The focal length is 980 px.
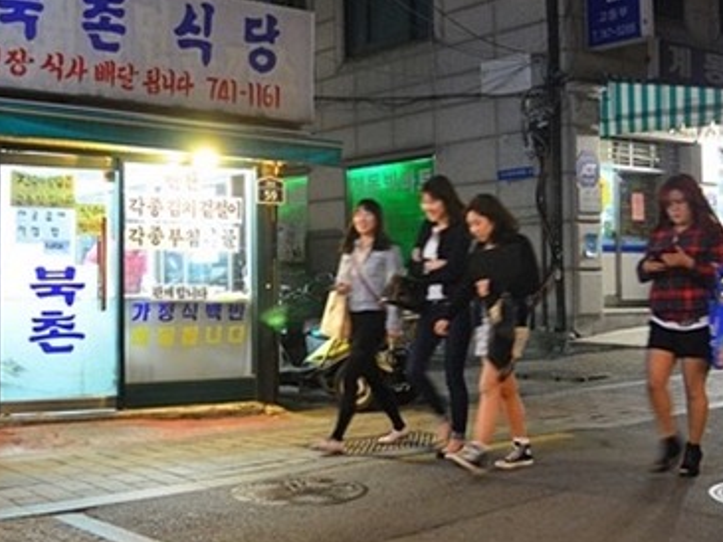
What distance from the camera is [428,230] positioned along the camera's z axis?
765 cm

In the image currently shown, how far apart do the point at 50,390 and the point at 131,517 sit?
3.36 m

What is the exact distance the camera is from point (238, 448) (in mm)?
7852

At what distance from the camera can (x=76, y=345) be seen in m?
8.81

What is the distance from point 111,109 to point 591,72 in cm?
934

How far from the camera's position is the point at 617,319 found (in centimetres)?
1684

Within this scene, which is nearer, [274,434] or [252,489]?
[252,489]

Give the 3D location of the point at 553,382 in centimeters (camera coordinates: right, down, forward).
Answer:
(235, 138, 1247)

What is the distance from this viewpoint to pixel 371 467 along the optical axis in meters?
7.04

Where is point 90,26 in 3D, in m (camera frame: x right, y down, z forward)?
(-2.47, -2.24, 8.73)

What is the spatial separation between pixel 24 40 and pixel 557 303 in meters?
9.86

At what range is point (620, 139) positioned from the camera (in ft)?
57.3

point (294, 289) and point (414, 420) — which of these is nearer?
point (414, 420)

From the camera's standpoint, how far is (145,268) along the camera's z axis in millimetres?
9250

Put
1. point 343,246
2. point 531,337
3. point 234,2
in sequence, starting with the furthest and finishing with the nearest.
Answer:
point 531,337
point 234,2
point 343,246

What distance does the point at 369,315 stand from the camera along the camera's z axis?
7611 mm

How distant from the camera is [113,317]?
29.6 feet

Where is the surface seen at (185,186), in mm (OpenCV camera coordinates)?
(-1722, -823, 9454)

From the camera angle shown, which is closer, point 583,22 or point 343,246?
point 343,246

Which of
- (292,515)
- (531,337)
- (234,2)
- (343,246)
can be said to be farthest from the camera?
(531,337)

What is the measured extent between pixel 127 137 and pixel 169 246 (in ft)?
4.27

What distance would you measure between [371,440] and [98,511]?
114 inches

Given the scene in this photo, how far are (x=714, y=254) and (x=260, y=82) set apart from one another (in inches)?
195
